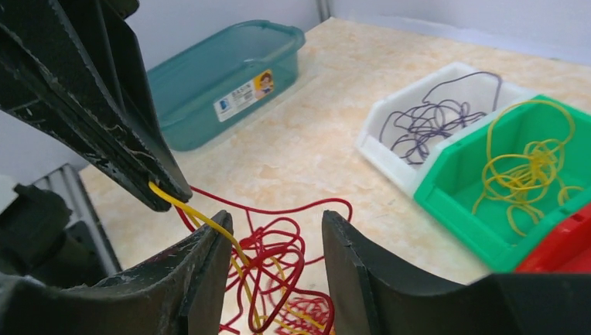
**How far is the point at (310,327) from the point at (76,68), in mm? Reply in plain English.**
The distance from the point at (310,327) to the point at (76,68) is 315 millimeters.

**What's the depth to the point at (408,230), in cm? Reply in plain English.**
The point at (408,230) sits 39.0 centimeters from the camera.

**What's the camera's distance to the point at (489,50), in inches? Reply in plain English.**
The distance from the camera to the point at (489,50) is 24.0 inches.

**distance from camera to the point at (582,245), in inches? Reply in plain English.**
The depth of the point at (582,245) is 12.0 inches.

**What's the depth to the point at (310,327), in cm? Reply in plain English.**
The point at (310,327) lies at roughly 33.3 centimeters from the camera.

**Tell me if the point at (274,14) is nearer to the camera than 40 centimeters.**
No

